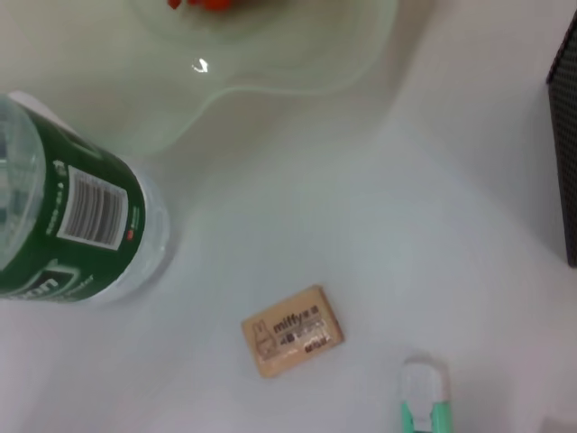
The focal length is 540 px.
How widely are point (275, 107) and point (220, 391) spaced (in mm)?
113

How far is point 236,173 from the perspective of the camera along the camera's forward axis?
0.221m

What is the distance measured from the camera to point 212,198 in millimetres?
221

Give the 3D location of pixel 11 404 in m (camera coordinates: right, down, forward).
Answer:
(-0.115, 0.076, 0.223)

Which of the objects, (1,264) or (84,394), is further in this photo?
(84,394)

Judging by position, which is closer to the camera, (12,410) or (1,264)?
(1,264)

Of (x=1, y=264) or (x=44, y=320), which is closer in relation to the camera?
(x=1, y=264)

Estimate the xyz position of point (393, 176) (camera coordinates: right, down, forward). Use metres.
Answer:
(0.037, -0.016, 0.207)

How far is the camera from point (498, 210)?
19.6 centimetres

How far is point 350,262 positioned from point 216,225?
56 millimetres

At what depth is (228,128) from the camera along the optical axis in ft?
0.739

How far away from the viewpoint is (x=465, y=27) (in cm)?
21.2

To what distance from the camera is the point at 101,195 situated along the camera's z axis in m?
0.169

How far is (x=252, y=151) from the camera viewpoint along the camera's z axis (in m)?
0.221

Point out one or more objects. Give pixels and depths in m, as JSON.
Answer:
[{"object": "tan eraser", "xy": [291, 343], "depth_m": 0.192}]

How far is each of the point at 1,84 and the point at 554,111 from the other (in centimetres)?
23.6

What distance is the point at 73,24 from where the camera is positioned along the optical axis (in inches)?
9.60

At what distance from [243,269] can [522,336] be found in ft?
0.336
